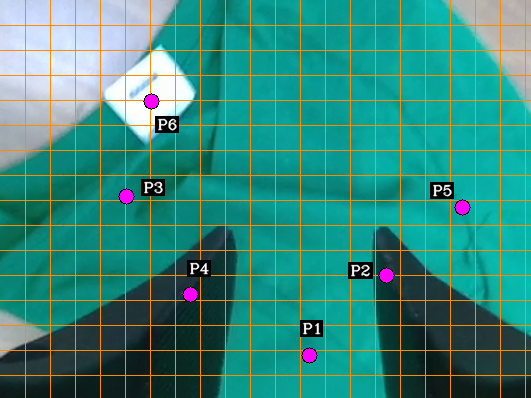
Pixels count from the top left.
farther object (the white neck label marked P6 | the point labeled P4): The white neck label marked P6
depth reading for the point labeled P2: 11.4 centimeters
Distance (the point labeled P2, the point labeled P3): 17.7 centimeters
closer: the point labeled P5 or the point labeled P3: The point labeled P3
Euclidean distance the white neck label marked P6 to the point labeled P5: 17.6 centimeters
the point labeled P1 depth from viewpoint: 30.8 centimeters
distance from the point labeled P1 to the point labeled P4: 21.6 centimeters
